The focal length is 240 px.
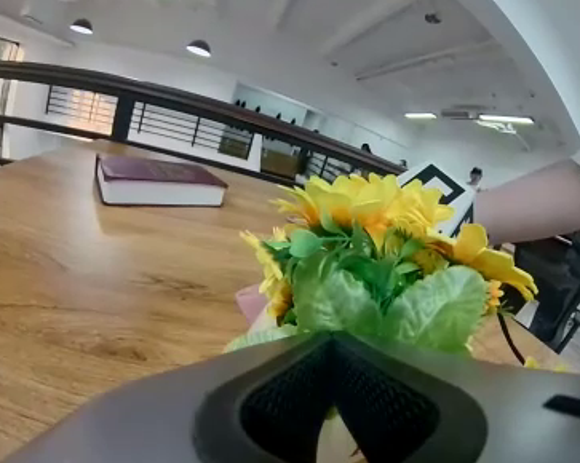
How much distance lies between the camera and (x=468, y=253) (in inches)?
3.85

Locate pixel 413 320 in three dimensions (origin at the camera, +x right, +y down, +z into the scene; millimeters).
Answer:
(58, 44, 104)

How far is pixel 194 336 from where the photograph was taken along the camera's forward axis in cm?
19.3

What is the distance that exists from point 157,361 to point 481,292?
0.213m

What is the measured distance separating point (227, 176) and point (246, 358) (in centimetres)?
71.9

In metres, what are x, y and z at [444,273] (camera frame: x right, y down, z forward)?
(0.076, 0.022, 0.104)

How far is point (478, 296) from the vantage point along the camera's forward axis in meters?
0.098

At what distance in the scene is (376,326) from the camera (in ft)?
0.366

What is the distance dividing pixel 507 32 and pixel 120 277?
2093mm

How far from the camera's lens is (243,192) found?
63.2 centimetres

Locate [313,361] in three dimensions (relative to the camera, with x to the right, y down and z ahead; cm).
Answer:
(0.8, 5.3, 9.1)

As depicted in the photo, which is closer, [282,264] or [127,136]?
[282,264]

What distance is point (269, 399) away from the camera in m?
0.070

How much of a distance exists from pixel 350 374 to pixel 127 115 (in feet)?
3.467

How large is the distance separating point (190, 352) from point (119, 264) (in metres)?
0.133

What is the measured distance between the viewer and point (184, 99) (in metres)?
0.778

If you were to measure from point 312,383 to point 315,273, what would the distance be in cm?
5.0

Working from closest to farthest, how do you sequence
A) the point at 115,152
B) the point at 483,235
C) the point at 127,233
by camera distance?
the point at 483,235, the point at 127,233, the point at 115,152

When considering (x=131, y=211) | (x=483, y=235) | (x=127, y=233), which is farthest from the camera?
(x=131, y=211)

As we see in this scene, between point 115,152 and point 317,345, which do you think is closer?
point 317,345

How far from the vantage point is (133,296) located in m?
0.208

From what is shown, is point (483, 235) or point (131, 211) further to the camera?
point (131, 211)

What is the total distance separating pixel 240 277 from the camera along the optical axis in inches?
11.51
